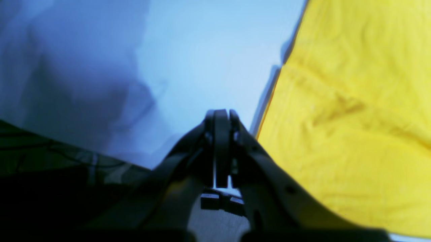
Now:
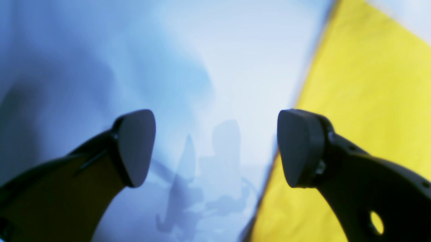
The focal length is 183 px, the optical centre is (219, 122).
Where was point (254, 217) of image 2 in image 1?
[295, 38]
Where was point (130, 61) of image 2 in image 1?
out of view
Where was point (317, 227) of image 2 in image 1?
[353, 44]
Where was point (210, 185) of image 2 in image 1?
[255, 14]
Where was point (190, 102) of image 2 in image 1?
out of view
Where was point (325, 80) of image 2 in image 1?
out of view
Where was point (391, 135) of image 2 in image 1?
out of view
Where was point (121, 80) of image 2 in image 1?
out of view
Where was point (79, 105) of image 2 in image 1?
out of view
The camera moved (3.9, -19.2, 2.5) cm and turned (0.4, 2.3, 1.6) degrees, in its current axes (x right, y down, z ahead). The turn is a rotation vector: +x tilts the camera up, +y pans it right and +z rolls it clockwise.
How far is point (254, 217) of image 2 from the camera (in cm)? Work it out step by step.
In image 1: (295, 38)
Lens distortion: small
Corrected for the turn = (295, 38) rotated by (-0.4, -2.3, -1.6) degrees = (284, 39)
Disparity in y = 39 − 217 = -178 px
Pixels from centre = 39 − 122 = -83 px
Depth = (focal length × move down − pixels from centre × move ahead) ÷ disparity = (183 × (-19.2) − (-83) × 2.5) ÷ (-178) = (-3513.6 − (-207.5)) ÷ (-178) = -3306.1 ÷ (-178) = 18.6 cm
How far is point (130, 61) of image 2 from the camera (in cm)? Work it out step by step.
In image 1: out of view, so can't triangulate
Depth by eye ≈ 19.3 cm
